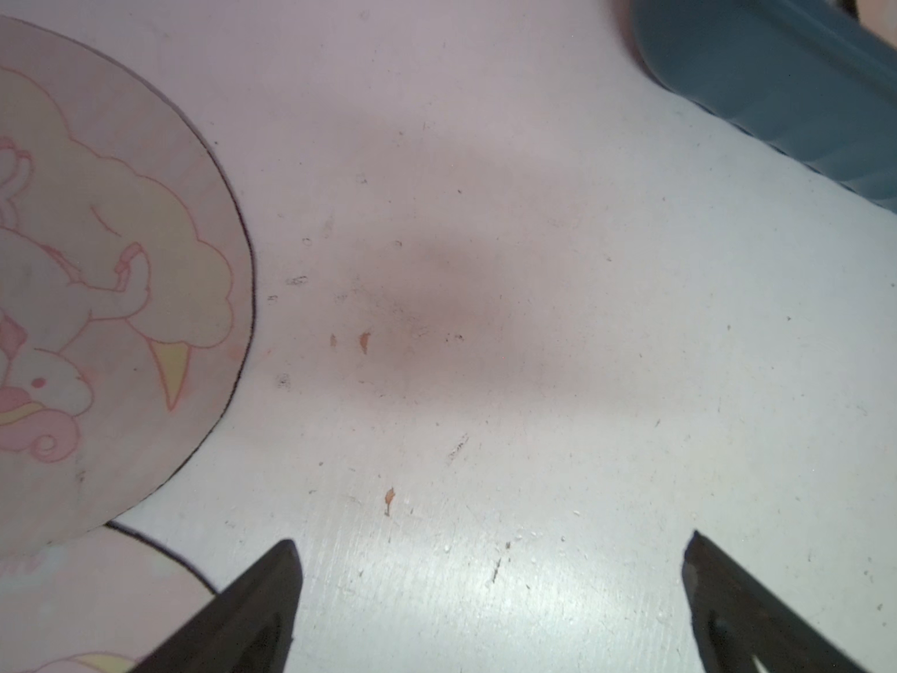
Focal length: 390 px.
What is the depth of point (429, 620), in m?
0.166
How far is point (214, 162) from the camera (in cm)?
15.2
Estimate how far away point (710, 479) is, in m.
0.191
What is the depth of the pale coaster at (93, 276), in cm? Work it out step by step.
Real size ≈ 16.6 cm
Edges: (90, 51), (90, 528)
Size in the image = 528 − 51 = 477 px
Depth = focal length × real size / size in the image = 390 × 16.6 / 477 = 13.6 cm
